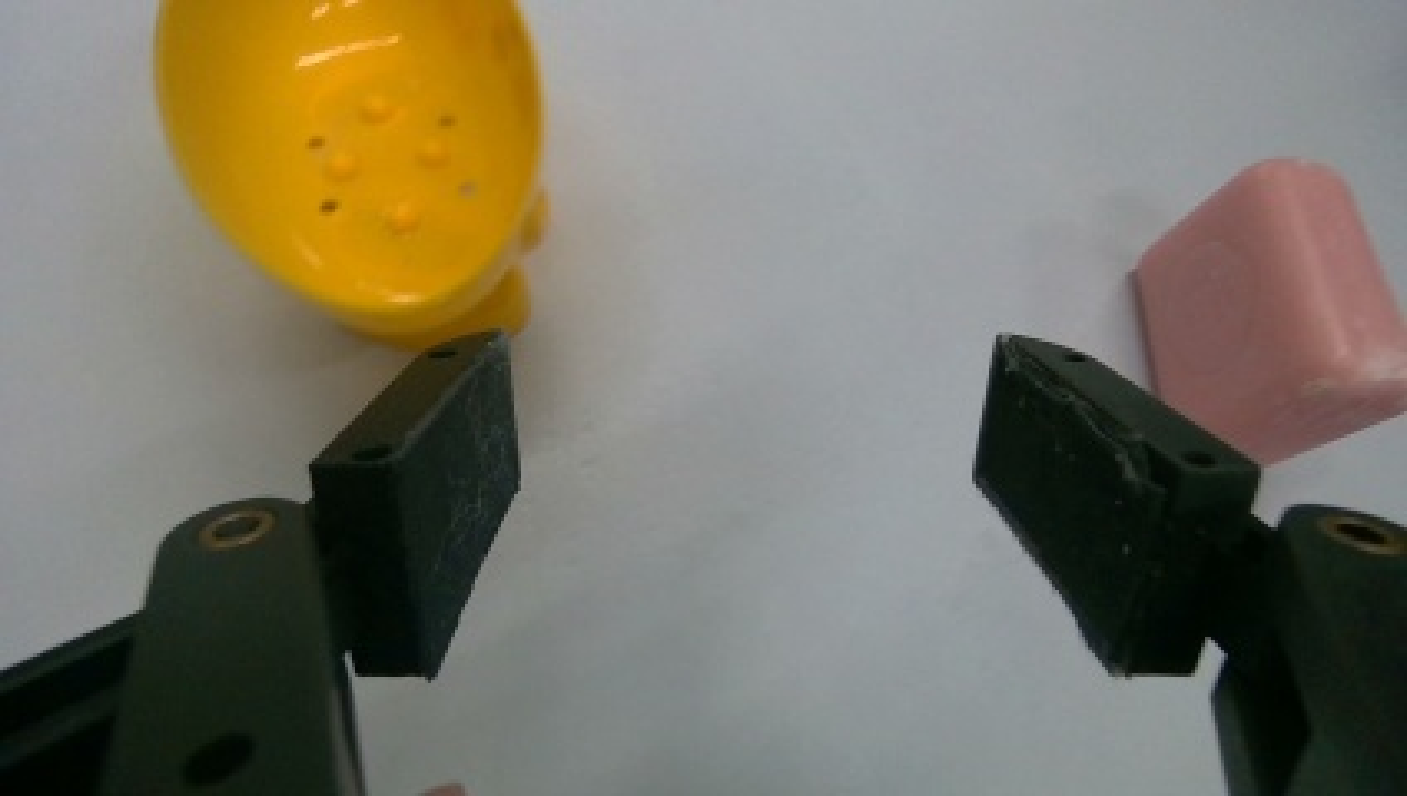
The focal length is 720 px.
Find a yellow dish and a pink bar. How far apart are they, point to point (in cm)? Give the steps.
Yellow dish: at (356, 157), depth ≈ 17.6 cm
Pink bar: at (1275, 306), depth ≈ 18.1 cm
Offset across the image ≈ 23.3 cm
Depth offset = 18.1 − 17.6 = 0.5 cm
Total distance = √(offset across the image² + depth offset²) = √(23.3² + 0.5²) = 23.3 cm
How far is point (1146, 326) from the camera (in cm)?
22.9
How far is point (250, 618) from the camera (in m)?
0.060
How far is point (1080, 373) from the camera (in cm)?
9.3
